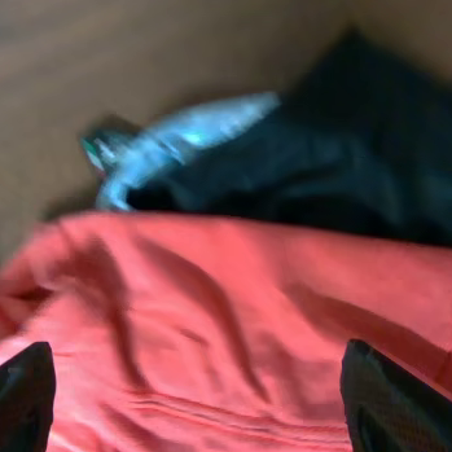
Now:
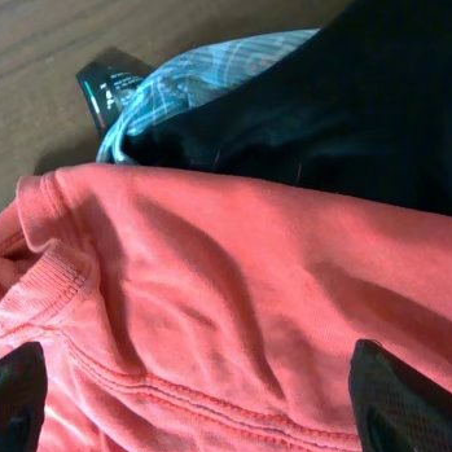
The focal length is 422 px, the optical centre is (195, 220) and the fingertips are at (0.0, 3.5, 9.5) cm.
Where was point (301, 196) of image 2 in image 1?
[272, 229]
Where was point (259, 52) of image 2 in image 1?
[233, 117]
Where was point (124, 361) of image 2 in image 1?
[132, 380]
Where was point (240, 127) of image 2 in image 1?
[220, 177]
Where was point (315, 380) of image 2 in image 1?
[294, 384]
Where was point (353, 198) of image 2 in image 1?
[315, 228]
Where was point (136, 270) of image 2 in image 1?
[139, 300]
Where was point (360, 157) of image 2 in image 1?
[319, 197]
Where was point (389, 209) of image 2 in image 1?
[344, 235]
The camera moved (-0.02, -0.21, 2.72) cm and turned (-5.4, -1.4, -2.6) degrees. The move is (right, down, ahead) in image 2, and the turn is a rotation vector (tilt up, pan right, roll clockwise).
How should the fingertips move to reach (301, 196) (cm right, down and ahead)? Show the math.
In image 1: (272, 229)
Lens distortion: small
With the camera's turn undone = (272, 229) rotated by (5.4, 1.4, 2.6) degrees = (283, 193)
Disparity in x = 283 − 301 = -18 px
Pixels from centre = 283 − 195 = 88 px
Depth = (focal length × move right − pixels from centre × move ahead) ÷ disparity = (422 × (-0.02) − 88 × 2.72) ÷ (-18) = (-8.44 − 239.36) ÷ (-18) = -247.8 ÷ (-18) = 13.8 cm
Right of the camera = (x − centre x) × depth ÷ focal length = (301 − 195) × 13.8 ÷ 422 = 3.5 cm
Down from the camera = (y − centre y) × depth ÷ focal length = (196 − 220) × 13.8 ÷ 422 = -0.8 cm
From the fingertips = (right, down, depth) − fingertips = (3.5, -0.8, 13.8) − (0.0, 3.5, 9.5) = (3.5, -4.3, 4.3) cm
If I closed now, would that point be between the fingertips? no
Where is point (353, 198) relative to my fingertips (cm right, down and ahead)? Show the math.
In image 1: (315, 228)
Lens distortion: small
With the camera's turn undone = (315, 228) rotated by (5.4, 1.4, 2.6) degrees = (327, 194)
Disparity in x = 327 − 353 = -26 px
Pixels from centre = 327 − 195 = 132 px
Depth = (focal length × move right − pixels from centre × move ahead) ÷ disparity = (422 × (-0.02) − 132 × 2.72) ÷ (-26) = (-8.44 − 359.04) ÷ (-26) = -367.48 ÷ (-26) = 14.1 cm
Right of the camera = (x − centre x) × depth ÷ focal length = (353 − 195) × 14.1 ÷ 422 = 5.3 cm
Down from the camera = (y − centre y) × depth ÷ focal length = (198 − 220) × 14.1 ÷ 422 = -0.7 cm
From the fingertips = (right, down, depth) − fingertips = (5.3, -0.7, 14.1) − (0.0, 3.5, 9.5) = (5.3, -4.2, 4.6) cm
If I closed now, would that point be between the fingertips? no
